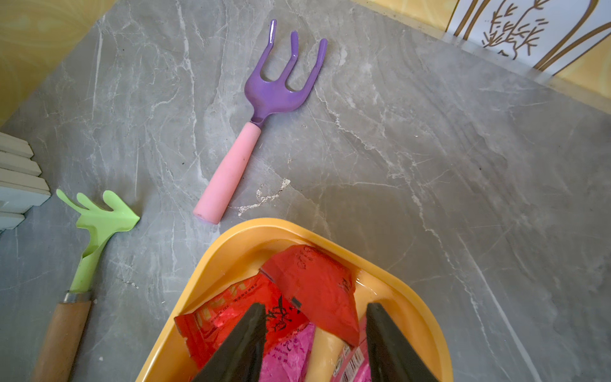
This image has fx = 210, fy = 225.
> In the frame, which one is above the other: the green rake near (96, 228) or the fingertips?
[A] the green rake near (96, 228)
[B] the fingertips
[A] the green rake near (96, 228)
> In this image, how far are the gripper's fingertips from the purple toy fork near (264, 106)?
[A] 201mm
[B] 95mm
[A] 201mm
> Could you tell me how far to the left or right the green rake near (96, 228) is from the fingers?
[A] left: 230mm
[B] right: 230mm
[A] left: 230mm
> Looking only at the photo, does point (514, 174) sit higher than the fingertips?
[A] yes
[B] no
[A] yes
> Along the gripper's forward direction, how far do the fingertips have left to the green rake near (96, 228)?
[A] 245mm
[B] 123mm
[B] 123mm
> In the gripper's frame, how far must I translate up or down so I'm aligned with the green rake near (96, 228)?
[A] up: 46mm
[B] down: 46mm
[B] down: 46mm
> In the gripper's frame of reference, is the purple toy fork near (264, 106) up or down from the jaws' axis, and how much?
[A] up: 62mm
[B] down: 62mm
[A] up: 62mm
